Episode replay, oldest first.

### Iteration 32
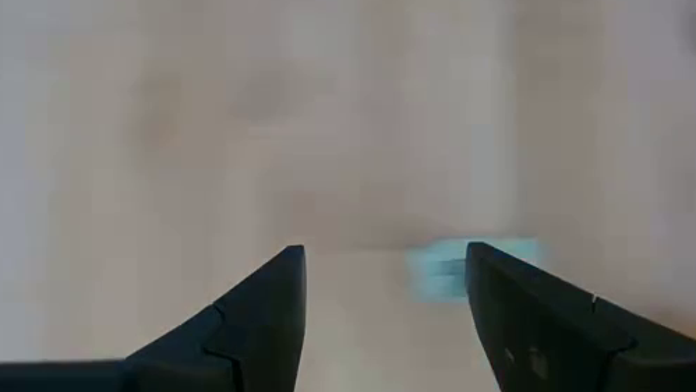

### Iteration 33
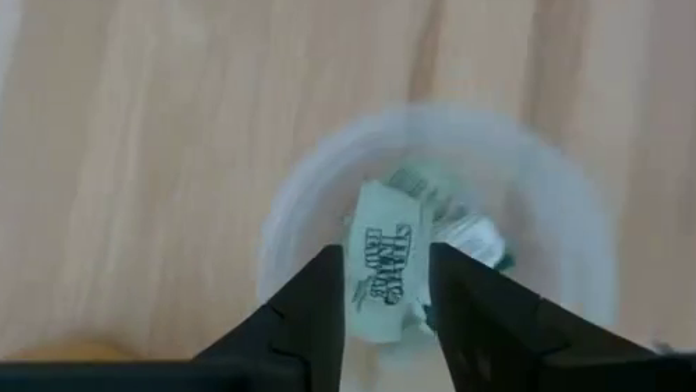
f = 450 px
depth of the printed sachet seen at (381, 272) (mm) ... 159
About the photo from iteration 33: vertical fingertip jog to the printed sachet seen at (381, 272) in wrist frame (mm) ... 30 down
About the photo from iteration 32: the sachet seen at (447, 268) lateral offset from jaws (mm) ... 39 right
